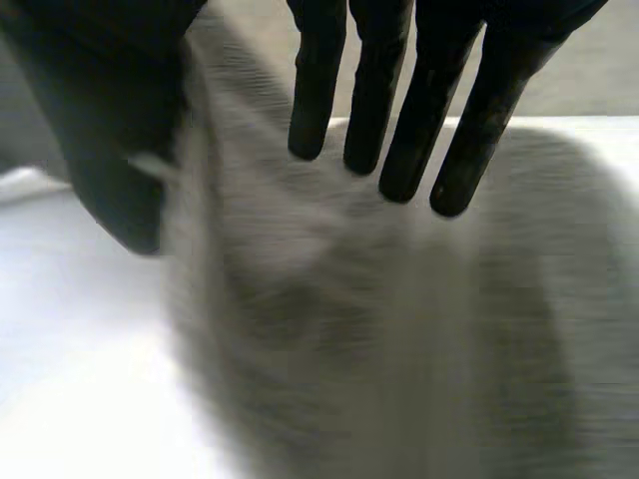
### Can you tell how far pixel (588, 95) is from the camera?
It's 55.1 centimetres away.

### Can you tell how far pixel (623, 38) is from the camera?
It's 51.3 centimetres away.

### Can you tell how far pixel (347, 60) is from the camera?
It's 64.3 centimetres away.

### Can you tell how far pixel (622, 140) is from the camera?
It's 48.1 centimetres away.

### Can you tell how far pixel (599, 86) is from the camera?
It's 54.2 centimetres away.

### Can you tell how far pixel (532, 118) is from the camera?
It's 57.8 centimetres away.

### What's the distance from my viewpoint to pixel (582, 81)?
54.7 centimetres, roughly.

